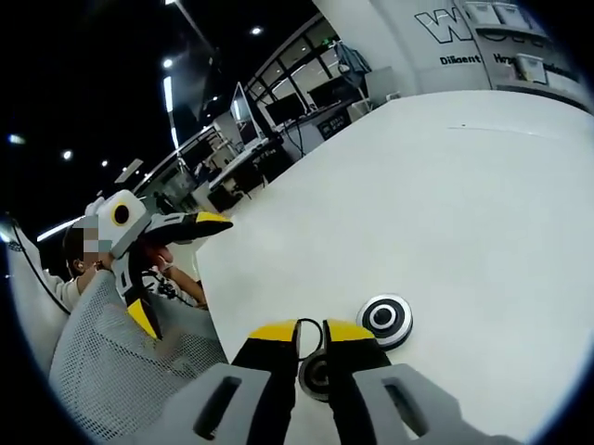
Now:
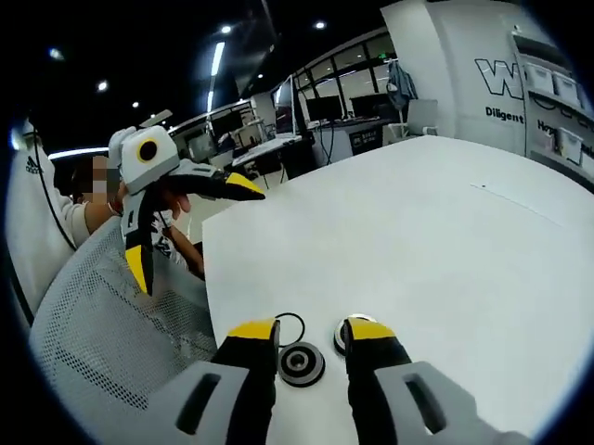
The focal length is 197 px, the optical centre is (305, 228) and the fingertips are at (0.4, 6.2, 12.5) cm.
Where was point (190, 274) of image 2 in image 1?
[194, 309]
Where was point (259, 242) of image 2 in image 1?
[254, 253]
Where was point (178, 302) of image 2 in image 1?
[194, 342]
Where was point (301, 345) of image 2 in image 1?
[323, 353]
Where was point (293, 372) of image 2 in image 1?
[318, 387]
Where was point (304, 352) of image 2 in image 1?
[326, 361]
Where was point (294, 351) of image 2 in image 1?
[317, 362]
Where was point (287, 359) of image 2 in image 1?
[310, 372]
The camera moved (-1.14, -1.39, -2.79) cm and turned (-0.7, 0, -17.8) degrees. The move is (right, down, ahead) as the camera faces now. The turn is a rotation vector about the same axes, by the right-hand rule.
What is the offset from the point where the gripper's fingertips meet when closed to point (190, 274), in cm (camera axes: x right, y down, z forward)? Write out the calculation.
Same point in image 1: (194, 309)
Lens distortion: too large to triangulate
Depth by eye: about 28.8 cm
Right of the camera: about -19.5 cm
Down from the camera: about 7.8 cm
From the fingertips = (right, down, depth) - fingertips = (-19.5, 7.8, 28.8) - (0.4, 6.2, 12.5) = (-19.9, 1.6, 16.3) cm
Would the fingertips close on that exact spot? no
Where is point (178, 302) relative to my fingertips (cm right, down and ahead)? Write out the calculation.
Same point in image 1: (194, 342)
Lens distortion: too large to triangulate
Depth by eye: about 22.4 cm
Right of the camera: about -18.0 cm
Down from the camera: about 10.5 cm
From the fingertips = (right, down, depth) - fingertips = (-18.0, 10.5, 22.4) - (0.4, 6.2, 12.5) = (-18.4, 4.3, 9.9) cm
Would the fingertips close on that exact spot? no
